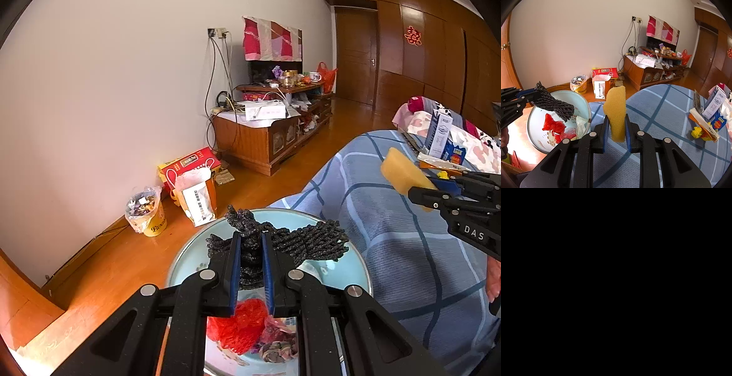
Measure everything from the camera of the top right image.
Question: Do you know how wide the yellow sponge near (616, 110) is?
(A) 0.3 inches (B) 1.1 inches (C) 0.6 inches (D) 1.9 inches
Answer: (B) 1.1 inches

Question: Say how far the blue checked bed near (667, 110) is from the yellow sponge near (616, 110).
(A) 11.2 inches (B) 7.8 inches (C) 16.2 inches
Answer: (B) 7.8 inches

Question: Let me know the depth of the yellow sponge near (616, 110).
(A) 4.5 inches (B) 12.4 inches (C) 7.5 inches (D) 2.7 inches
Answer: (A) 4.5 inches

